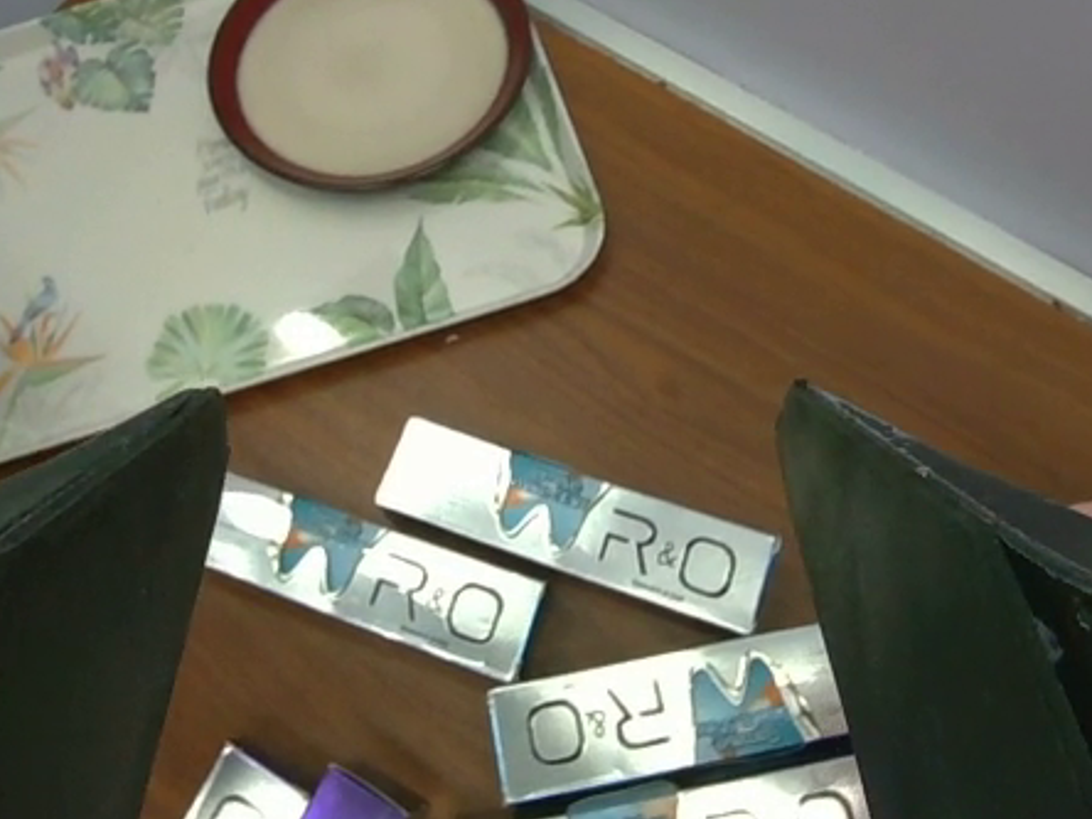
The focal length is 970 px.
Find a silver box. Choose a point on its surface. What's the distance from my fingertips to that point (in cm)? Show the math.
Where the fingertips would meet: pixel (499, 404), depth ~ 14.9 cm
Silver box: pixel (689, 561), depth ~ 44.4 cm
Forward = object depth - fingertip depth = 44.4 - 14.9 = 29.5 cm
Right of the fingertips ~ 8.5 cm
Down from the fingertips ~ 10.8 cm
Straight-line distance = sqrt(forward**2 + right**2 + down**2) = sqrt(29.5**2 + 8.5**2 + 10.8**2) = 32.5 cm
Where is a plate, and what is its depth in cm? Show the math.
Location: (377, 50)
Edge pixels: (210, 60), (530, 60)
Size in pixels = 530 - 210 = 320 px
True size ~ 20.2 cm
Depth = focal length * true size / size in pixels = 970 * 20.2 / 320 = 61.2 cm
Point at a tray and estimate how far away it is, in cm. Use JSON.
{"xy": [55, 205], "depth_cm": 60.3}
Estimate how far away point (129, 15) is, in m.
0.662
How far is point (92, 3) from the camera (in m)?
0.660
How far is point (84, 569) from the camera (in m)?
0.100
